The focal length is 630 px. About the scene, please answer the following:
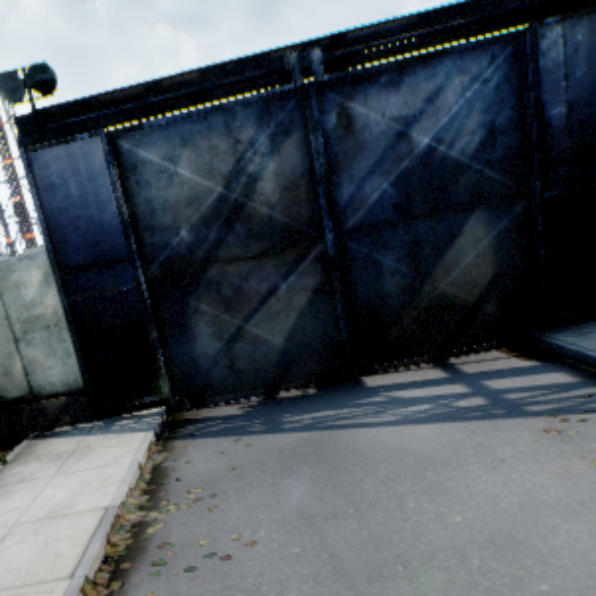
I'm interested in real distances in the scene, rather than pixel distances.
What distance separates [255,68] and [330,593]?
1029cm

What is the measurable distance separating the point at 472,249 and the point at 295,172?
378 centimetres

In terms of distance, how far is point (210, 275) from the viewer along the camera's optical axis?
13.0 m

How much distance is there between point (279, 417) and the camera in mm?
11411

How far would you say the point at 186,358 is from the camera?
515 inches

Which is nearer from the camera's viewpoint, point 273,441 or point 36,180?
point 273,441

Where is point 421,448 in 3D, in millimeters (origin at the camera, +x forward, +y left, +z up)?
(8673, -1670, -2089)

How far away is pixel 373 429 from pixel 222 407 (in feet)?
13.5

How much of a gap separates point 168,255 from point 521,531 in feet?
29.1

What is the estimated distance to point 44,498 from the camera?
28.2 feet

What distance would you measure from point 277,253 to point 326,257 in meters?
0.98

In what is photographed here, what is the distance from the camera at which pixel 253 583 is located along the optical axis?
5771mm

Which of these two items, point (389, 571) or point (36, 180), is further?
point (36, 180)

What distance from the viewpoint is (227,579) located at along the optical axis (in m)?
5.91

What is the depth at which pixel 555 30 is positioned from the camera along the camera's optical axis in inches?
514

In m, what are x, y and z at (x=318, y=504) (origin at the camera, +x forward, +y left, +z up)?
(7.38, -0.25, -2.49)

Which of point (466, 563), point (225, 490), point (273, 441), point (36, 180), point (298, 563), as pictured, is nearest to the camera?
point (466, 563)

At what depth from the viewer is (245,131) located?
12.8 meters

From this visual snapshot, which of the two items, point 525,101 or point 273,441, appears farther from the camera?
point 525,101

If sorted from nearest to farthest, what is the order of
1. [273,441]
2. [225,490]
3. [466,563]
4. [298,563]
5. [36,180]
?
[466,563]
[298,563]
[225,490]
[273,441]
[36,180]

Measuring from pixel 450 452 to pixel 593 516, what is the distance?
234 cm

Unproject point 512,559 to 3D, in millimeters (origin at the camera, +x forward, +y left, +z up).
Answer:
(5585, -1919, -2352)

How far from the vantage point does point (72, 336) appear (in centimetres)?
1272
